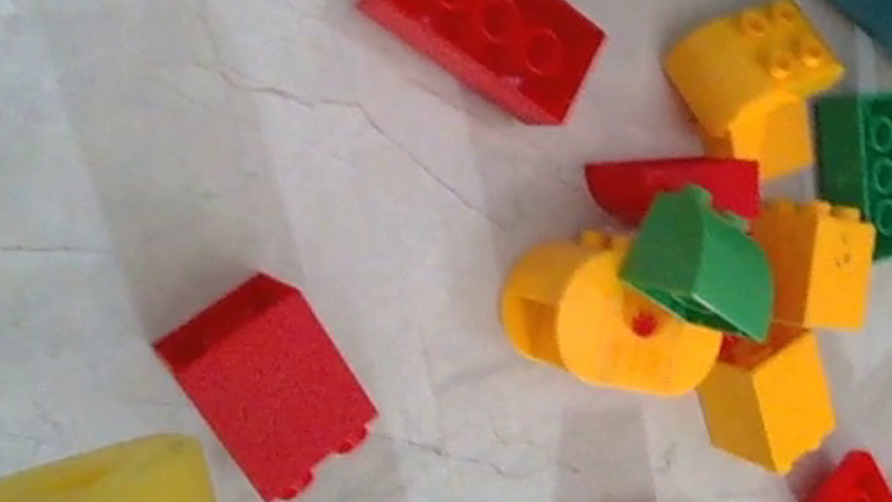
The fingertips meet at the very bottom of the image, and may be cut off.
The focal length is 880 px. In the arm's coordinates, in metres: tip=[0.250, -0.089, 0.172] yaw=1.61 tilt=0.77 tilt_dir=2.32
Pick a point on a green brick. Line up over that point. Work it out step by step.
Green brick: at (861, 131)
Spot straight below the gripper: (233, 313)
Gap right in the image ≈ 0.223 m
Gap up in the image ≈ 0.043 m
Image right, in the arm's axes = (cos(yaw), sin(yaw)) = (cos(1.61), sin(1.61)) = (-0.039, 0.999)
Image up, in the arm's axes = (-sin(yaw), cos(yaw)) = (-0.999, -0.039)
Move = gap right · image right + gap up · image up = 0.223 · (-0.039, 0.999) + 0.043 · (-0.999, -0.039) = (-0.052, 0.221) m
New position = tip + move = (0.250, -0.089) + (-0.052, 0.221) = (0.198, 0.132) m
Length of the move = √((-0.052)² + 0.221²) = 0.227 m
Lined up before the move (within 0.02 m)? 0.227 ≥ 0.02, so no
